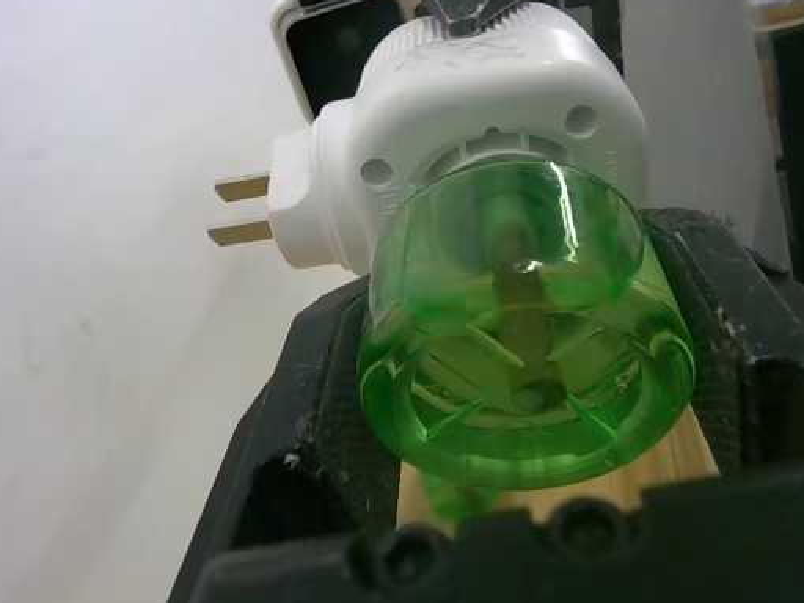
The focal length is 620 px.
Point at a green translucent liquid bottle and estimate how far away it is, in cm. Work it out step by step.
Pixel: (526, 357)
Edge pixels: (449, 176), (570, 483)
Size in the image = √((570 - 449)² + (483 - 176)²) = 330 px
Physical size ≈ 4.4 cm
Distance from the camera = focal length × physical size / size in the image = 620 × 4.4 / 330 = 8.3 cm
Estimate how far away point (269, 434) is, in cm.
6.5
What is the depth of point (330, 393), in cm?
7.1
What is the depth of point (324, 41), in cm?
19.5
